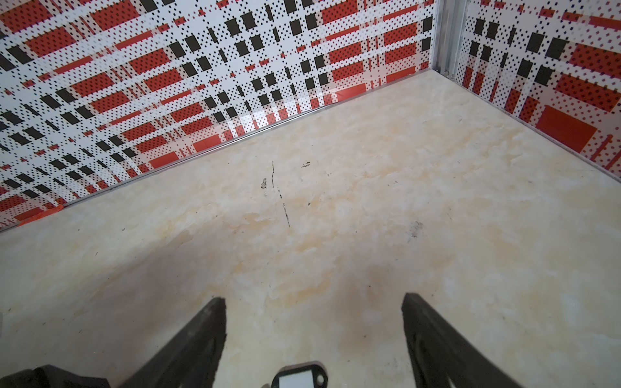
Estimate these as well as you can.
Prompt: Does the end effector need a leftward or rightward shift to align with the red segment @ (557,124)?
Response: right

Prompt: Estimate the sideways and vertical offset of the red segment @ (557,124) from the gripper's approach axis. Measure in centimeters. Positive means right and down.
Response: 35.7, -2.5

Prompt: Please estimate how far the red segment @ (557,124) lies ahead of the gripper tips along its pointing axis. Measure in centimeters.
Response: 25.6

